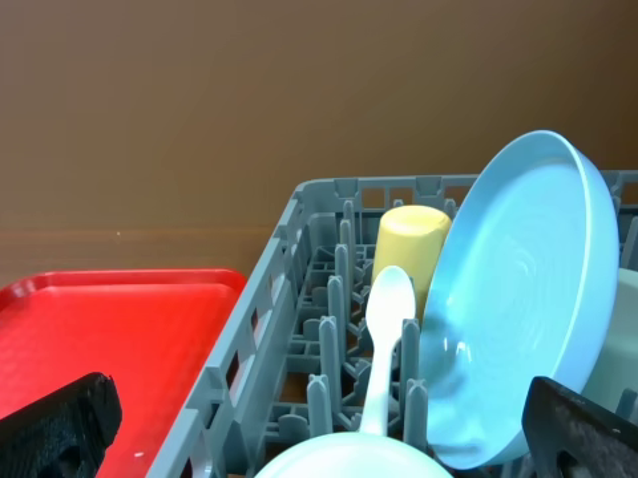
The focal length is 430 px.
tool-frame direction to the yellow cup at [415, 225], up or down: down
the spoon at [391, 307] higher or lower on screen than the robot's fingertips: higher
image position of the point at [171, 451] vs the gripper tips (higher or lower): lower
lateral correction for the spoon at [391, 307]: right
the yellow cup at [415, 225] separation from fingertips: 24.5 centimeters
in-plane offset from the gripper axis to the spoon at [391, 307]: right by 4.7 centimeters; down by 8.8 centimeters
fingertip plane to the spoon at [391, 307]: 16.8 centimeters
